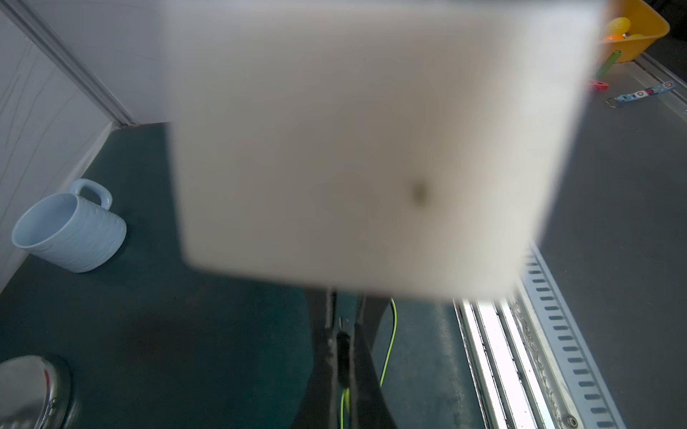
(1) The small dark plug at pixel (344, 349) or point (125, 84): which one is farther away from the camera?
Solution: Point (125, 84) lies farther out.
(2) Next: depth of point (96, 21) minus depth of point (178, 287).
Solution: 9.0 cm more distance.
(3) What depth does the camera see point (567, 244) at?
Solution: Looks like 35.1 cm.
